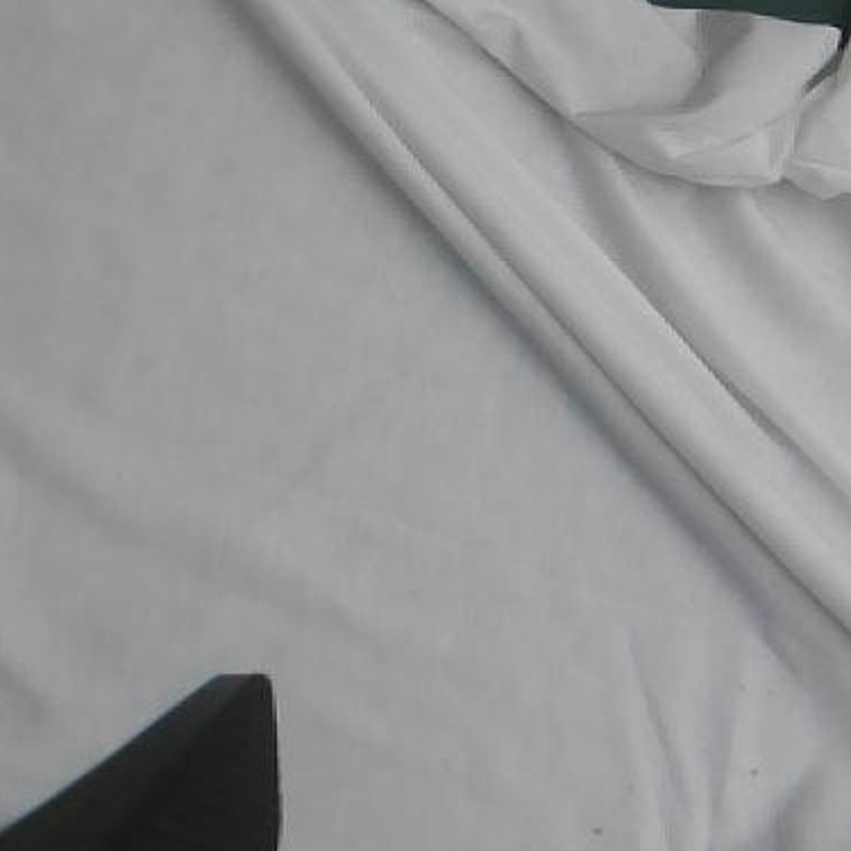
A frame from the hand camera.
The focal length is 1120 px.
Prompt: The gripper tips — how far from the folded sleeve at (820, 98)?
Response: 30.8 centimetres.

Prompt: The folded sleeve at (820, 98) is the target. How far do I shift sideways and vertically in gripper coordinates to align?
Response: 8.3 centimetres to the right; 5.5 centimetres up.

